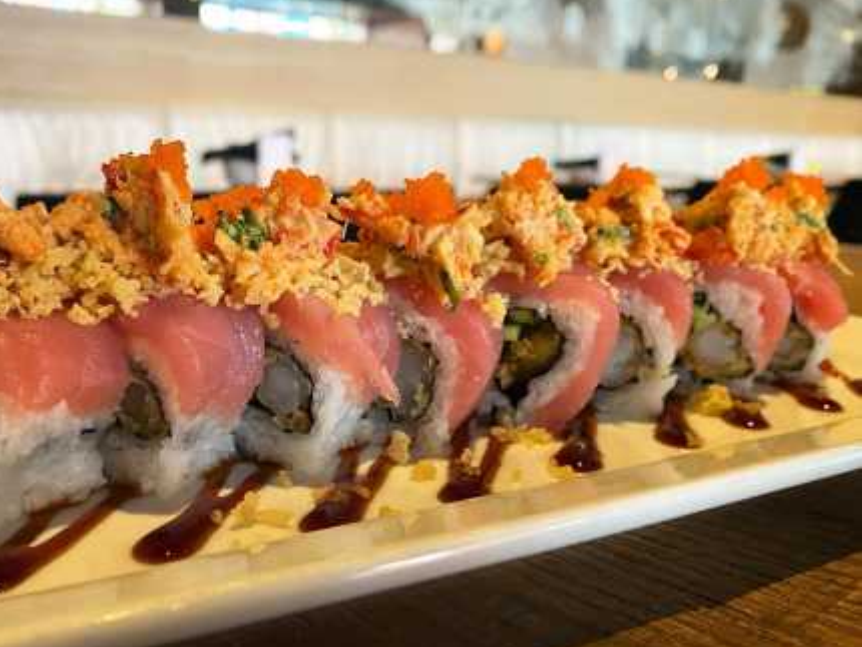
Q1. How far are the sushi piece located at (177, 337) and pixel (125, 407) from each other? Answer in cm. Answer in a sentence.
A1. From the sushi piece located at (177, 337) to pixel (125, 407) it is 1.8 centimetres.

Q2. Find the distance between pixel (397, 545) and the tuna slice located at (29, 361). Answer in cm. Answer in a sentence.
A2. Between pixel (397, 545) and the tuna slice located at (29, 361), the distance is 7.4 centimetres.

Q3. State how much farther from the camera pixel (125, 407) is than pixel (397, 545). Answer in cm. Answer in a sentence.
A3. Pixel (125, 407) sits deeper in the scene than pixel (397, 545), by 4.2 centimetres.

